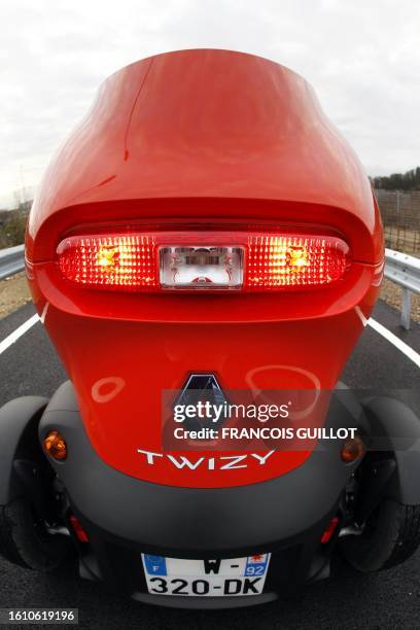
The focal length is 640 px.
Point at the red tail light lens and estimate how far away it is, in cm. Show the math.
Position in the image: (203, 260)
Edge pixels: (59, 260), (347, 260)
Apparent size = 347 - 59 = 288 px
True size ≈ 53.9 cm
Distance = focal length · true size / apparent size = 640 · 53.9 / 288 = 119.8 cm
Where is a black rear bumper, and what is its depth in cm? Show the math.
Position in the image: (200, 512)
Edge pixels: (70, 502), (326, 521)
Apparent size = √((326 - 70)² + (521 - 502)²) = 257 px
True size ≈ 56.1 cm
Distance = focal length · true size / apparent size = 640 · 56.1 / 257 = 139.7 cm
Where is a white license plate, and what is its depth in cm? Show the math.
Position in the image: (206, 575)
Edge pixels: (145, 575), (266, 575)
Apparent size = 266 - 145 = 121 px
True size ≈ 27.2 cm
Distance = focal length · true size / apparent size = 640 · 27.2 / 121 = 143.9 cm
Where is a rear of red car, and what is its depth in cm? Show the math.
Position in the image: (203, 298)
Edge pixels: (190, 602), (207, 50)
Apparent size = √((207 - 190)² + (602 - 50)²) = 552 px
True size ≈ 108.5 cm
Distance = focal length · true size / apparent size = 640 · 108.5 / 552 = 125.8 cm
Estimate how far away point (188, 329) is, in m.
1.215
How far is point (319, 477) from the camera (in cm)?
142.5
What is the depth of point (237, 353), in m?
1.241
